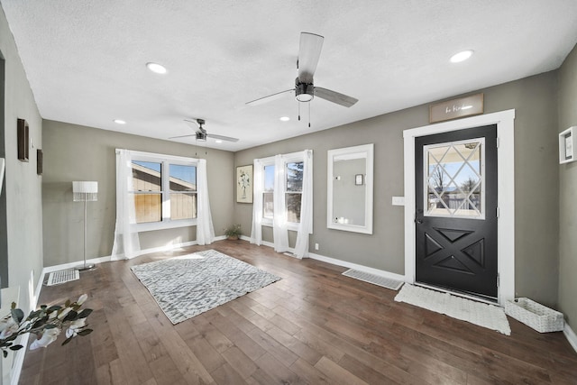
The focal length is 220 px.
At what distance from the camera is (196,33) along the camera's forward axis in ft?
5.81

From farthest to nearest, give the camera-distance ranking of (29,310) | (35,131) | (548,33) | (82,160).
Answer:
(82,160), (35,131), (29,310), (548,33)

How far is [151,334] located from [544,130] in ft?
14.8

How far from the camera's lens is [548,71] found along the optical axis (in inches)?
91.4

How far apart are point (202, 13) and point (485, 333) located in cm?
366

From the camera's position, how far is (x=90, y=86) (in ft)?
8.52

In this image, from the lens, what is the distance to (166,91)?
2.72m

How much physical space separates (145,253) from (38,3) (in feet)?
14.3

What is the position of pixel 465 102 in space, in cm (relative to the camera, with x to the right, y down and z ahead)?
(220, -112, 274)

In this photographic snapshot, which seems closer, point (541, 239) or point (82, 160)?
point (541, 239)

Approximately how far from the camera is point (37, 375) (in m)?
1.66

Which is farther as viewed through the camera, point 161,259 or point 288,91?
point 161,259

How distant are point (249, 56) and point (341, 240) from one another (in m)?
3.21

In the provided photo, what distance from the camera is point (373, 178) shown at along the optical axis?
3.59m

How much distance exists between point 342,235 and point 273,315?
80.4 inches

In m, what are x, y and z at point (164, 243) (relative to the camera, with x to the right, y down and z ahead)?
(-2.84, 1.18, 5.05)

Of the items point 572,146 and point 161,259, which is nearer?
point 572,146

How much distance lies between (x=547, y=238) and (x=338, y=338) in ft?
8.01

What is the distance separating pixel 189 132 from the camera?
4.58m

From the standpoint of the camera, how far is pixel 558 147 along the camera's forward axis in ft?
7.42

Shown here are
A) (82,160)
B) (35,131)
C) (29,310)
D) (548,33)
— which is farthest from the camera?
(82,160)

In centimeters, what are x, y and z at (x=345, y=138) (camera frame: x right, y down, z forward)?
(103, -97, 398)

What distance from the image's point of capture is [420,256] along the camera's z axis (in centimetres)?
314
